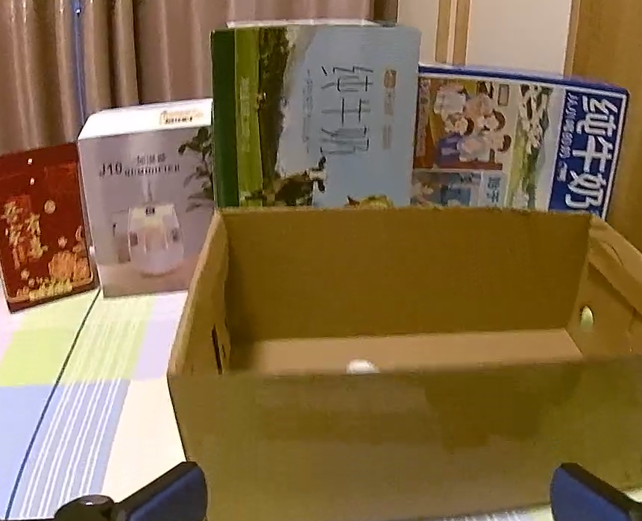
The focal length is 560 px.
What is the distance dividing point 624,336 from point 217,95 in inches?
16.56

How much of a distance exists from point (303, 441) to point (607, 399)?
0.175m

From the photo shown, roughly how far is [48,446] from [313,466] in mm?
232

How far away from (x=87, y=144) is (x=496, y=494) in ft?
1.527

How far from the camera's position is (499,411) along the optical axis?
0.279 metres

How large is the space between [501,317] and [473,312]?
3.0 cm

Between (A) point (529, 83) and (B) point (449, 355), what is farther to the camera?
(A) point (529, 83)

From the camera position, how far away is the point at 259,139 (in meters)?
0.533

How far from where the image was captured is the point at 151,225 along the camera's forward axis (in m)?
0.551

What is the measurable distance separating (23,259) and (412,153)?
0.440m

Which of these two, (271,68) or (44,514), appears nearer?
(44,514)

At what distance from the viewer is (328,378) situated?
0.859 feet

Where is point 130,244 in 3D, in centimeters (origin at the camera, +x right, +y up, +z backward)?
(-19.8, 2.0, -55.5)

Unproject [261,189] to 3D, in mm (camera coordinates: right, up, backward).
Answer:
(-61, 72, -558)

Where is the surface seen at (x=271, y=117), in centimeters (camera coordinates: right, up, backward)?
(-4.9, 13.9, -52.6)

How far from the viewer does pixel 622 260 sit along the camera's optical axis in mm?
408

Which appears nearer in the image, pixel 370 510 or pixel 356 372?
pixel 356 372

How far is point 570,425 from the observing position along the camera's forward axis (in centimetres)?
28.9

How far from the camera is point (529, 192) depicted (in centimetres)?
64.3

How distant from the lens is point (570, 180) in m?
0.638

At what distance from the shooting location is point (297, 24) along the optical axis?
0.490 metres

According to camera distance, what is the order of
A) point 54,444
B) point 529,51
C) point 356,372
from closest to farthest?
1. point 356,372
2. point 54,444
3. point 529,51

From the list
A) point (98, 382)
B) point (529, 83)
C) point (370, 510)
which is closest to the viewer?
point (370, 510)
